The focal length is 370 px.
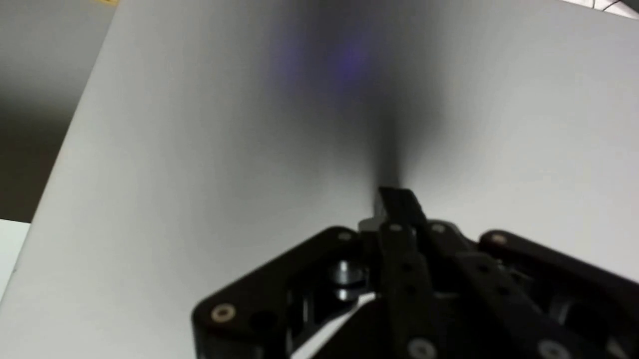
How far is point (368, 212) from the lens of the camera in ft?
0.609

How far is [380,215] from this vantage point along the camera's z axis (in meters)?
0.149

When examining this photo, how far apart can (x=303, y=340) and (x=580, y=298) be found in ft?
0.251

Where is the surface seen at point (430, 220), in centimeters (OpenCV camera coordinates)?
(4.0, 1.5, 13.6)

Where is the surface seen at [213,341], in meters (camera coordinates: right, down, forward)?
(-0.023, 0.034, 0.078)

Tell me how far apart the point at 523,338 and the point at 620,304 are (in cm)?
4.1

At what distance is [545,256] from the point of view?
0.110m

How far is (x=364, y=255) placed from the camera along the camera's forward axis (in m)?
0.122

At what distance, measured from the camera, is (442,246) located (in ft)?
0.385

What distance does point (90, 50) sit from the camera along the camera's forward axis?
80.7cm

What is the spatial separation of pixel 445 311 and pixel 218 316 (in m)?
0.054

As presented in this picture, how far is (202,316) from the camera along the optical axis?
0.275ft

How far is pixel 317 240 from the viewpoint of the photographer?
118 millimetres

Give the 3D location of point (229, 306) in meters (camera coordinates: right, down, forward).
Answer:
(-0.022, 0.030, 0.088)

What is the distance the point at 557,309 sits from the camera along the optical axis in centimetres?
10.3
